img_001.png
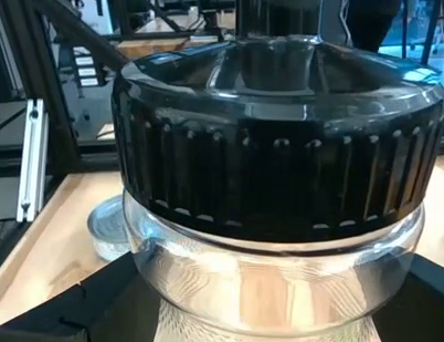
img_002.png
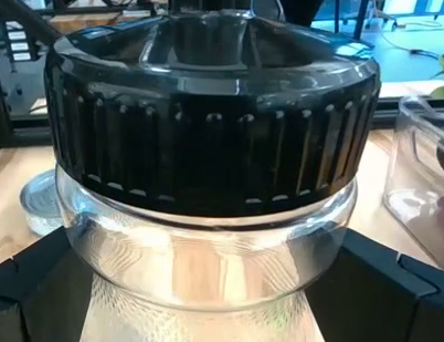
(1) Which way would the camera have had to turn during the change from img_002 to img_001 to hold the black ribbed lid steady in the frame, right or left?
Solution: right
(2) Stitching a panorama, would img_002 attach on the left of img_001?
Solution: no
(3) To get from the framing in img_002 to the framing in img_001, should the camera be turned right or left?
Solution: left
